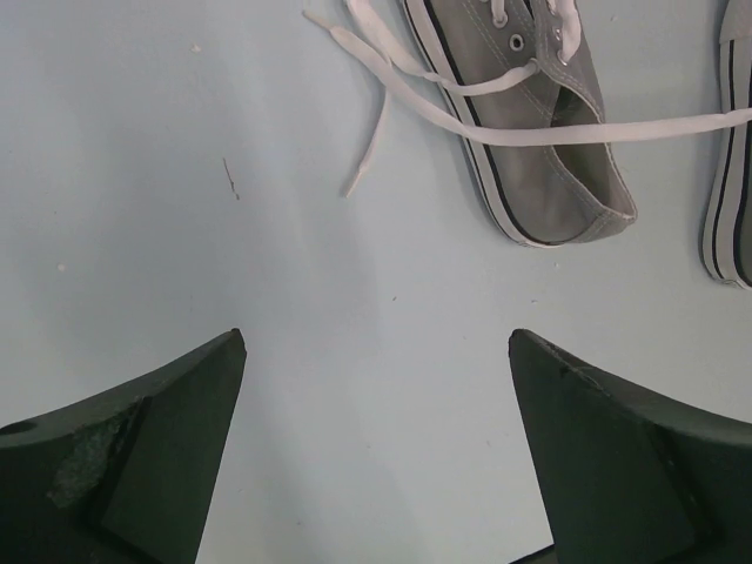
What is the distance that the fingertips are from the shoe at (x=726, y=255)? In centimetres, please.
31.1 cm in a straight line.
